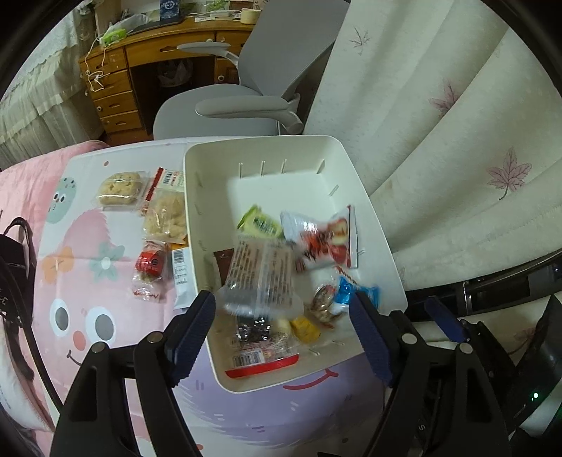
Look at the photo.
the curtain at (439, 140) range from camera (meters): 0.173
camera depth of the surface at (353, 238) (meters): 0.324
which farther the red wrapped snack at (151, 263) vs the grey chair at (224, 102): grey chair
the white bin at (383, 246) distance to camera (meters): 0.275
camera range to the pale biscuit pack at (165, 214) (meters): 0.267
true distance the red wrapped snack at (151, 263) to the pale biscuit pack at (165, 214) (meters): 0.070
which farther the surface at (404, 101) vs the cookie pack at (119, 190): cookie pack at (119, 190)
